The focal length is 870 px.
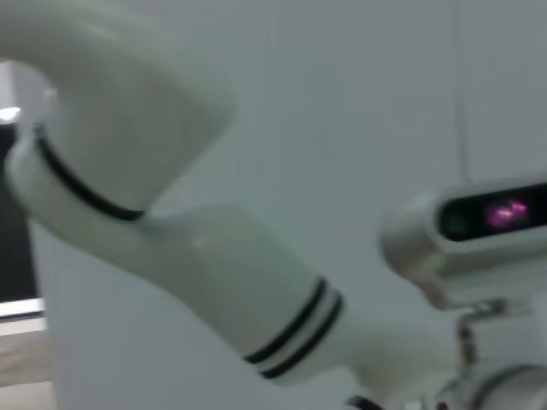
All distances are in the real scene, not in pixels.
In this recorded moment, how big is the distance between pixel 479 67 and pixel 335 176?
5.44 inches

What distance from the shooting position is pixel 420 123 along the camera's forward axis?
0.695 metres

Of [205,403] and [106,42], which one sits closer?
[106,42]

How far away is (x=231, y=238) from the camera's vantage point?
0.441 meters

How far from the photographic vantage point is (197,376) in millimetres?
726

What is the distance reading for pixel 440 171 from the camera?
2.281 ft

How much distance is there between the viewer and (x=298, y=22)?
70.1 cm

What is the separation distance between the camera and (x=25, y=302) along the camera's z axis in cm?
470.7

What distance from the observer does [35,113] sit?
72.8 centimetres

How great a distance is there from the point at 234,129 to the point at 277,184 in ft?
0.186

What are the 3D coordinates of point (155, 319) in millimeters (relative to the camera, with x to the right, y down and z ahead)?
(-99, 96, 727)

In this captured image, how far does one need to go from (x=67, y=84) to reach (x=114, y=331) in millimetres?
384

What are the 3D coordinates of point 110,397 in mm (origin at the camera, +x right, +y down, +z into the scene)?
(-139, 164, 736)

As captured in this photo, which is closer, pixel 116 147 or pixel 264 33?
pixel 116 147

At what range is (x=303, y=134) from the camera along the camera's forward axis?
0.705m

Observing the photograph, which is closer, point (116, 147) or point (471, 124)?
point (116, 147)

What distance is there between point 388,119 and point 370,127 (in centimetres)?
1.6

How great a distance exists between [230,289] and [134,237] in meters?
0.054

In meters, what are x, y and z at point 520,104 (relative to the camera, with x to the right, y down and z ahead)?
(0.190, -0.077, 0.687)

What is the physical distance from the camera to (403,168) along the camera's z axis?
2.291 feet

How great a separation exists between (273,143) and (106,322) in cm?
20.7
